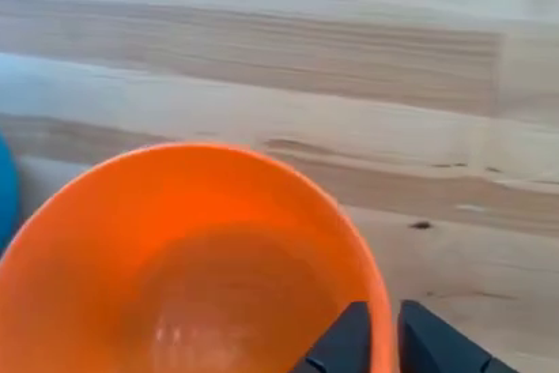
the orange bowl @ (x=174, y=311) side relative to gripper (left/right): left
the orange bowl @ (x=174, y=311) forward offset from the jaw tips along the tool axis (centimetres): 3.7
